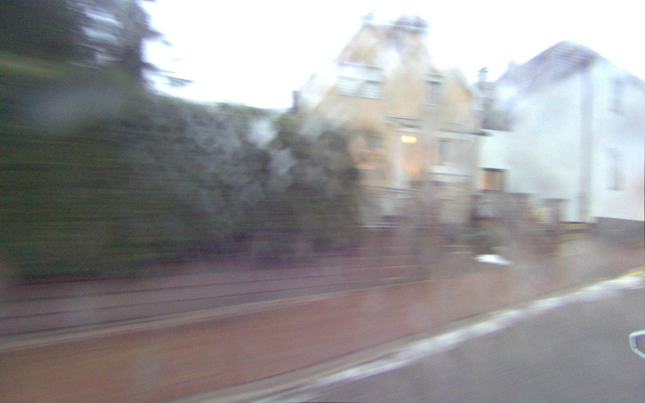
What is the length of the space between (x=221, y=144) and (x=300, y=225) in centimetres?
138

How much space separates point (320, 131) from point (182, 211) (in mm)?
2190

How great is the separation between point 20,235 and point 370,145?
4.23 meters

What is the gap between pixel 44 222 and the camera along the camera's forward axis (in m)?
2.93

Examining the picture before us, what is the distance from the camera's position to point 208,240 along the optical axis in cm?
375

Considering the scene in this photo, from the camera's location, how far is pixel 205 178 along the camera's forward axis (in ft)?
12.1

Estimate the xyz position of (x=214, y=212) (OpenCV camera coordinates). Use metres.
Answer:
(-1.26, 0.10, 3.75)

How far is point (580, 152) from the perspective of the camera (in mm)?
10929

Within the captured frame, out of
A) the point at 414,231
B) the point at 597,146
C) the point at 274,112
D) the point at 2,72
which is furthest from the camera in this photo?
the point at 597,146

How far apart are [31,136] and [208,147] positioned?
1511 mm

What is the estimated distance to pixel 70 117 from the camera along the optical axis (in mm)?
3038

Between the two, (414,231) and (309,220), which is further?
(414,231)

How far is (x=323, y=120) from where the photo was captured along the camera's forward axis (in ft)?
16.3

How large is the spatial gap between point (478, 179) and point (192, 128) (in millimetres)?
13024

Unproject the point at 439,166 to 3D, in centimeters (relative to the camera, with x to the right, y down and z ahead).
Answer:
(421, -131, 1212)

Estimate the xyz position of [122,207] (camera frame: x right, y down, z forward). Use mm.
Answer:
(-1996, 30, 3254)

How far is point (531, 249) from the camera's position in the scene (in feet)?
27.6

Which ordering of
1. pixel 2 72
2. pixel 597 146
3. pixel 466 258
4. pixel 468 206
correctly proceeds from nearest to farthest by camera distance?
pixel 2 72, pixel 466 258, pixel 597 146, pixel 468 206

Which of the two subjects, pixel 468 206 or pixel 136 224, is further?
pixel 468 206

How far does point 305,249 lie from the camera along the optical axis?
4.57 m

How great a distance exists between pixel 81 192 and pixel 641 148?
17360 millimetres

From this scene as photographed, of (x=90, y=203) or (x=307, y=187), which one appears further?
(x=307, y=187)

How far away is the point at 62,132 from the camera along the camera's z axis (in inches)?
118
